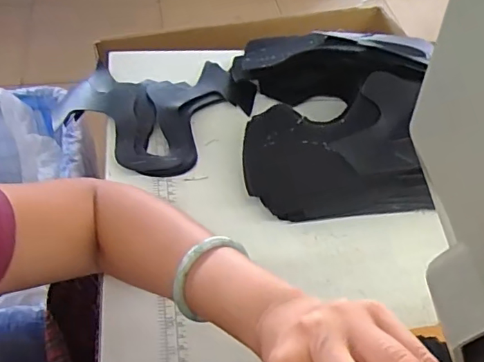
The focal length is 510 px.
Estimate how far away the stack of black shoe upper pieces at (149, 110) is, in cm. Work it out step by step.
Endpoints: (53, 124), (251, 113)
Physical size ≈ 23.7 cm
Apparent size = √((251 − 53)² + (124 − 113)²) = 198 px
Distance = focal length × physical size ÷ apparent size = 510 × 23.7 ÷ 198 = 61.0 cm
